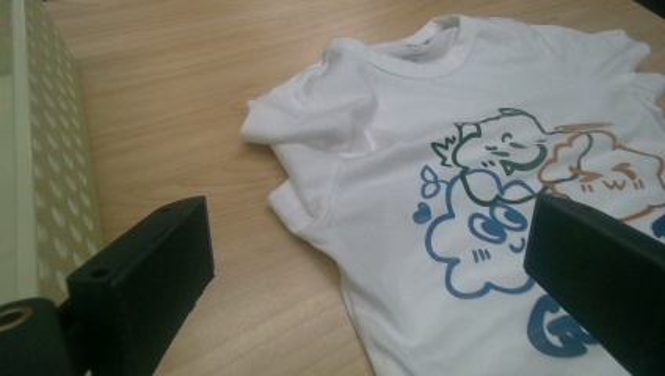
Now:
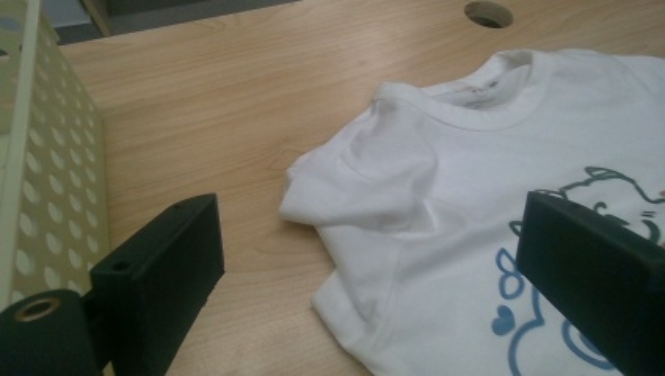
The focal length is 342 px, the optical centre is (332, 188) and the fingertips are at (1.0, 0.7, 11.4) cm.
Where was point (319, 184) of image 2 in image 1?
[275, 112]
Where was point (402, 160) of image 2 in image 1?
[345, 96]
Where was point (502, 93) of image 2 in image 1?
[434, 49]
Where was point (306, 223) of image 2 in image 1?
[263, 142]
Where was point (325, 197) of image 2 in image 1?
[280, 121]
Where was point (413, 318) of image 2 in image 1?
[350, 212]
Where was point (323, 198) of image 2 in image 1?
[278, 122]
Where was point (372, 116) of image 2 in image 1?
[323, 65]
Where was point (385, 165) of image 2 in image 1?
[330, 100]
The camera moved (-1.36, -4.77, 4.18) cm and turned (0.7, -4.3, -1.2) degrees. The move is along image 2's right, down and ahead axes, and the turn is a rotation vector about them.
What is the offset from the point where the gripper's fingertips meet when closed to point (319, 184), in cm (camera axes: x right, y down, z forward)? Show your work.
Match in image 1: (275, 112)
Lens distortion: small
Corrected for the turn = (275, 112) rotated by (-0.7, 4.3, 1.2) degrees = (303, 116)
Parallax in y = 116 − 184 = -68 px
Pixels from centre = 116 − 188 = -72 px
Depth = (focal length × move down − pixels from centre × move ahead) / parallax = (342 × (-4.77) − (-72) × 4.18) / (-68) = (-1631.34 − (-300.96)) / (-68) = -1330.38 / (-68) = 19.6 cm
Right of the camera = (x − centre x) × depth / focal length = (319 − 332) × 19.6 / 342 = -0.7 cm
Down from the camera = (y − centre y) × depth / focal length = (184 − 188) × 19.6 / 342 = -0.2 cm
From the fingertips = (right, down, depth) − fingertips = (-0.7, -0.2, 19.6) − (1.0, 0.7, 11.4) = (-1.7, -0.9, 8.2) cm
Between the fingers? no
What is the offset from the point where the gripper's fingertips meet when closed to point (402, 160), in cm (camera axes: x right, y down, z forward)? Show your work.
Match in image 1: (345, 96)
Lens distortion: small
Corrected for the turn = (345, 96) rotated by (-0.7, 4.3, 1.2) degrees = (373, 101)
Parallax in y = 101 − 160 = -59 px
Pixels from centre = 101 − 188 = -87 px
Depth = (focal length × move down − pixels from centre × move ahead) / parallax = (342 × (-4.77) − (-87) × 4.18) / (-59) = (-1631.34 − (-363.66)) / (-59) = -1267.68 / (-59) = 21.5 cm
Right of the camera = (x − centre x) × depth / focal length = (402 − 332) × 21.5 / 342 = 4.4 cm
Down from the camera = (y − centre y) × depth / focal length = (160 − 188) × 21.5 / 342 = -1.8 cm
From the fingertips = (right, down, depth) − fingertips = (4.4, -1.8, 21.5) − (1.0, 0.7, 11.4) = (3.4, -2.5, 10.1) cm
Between the fingers? no
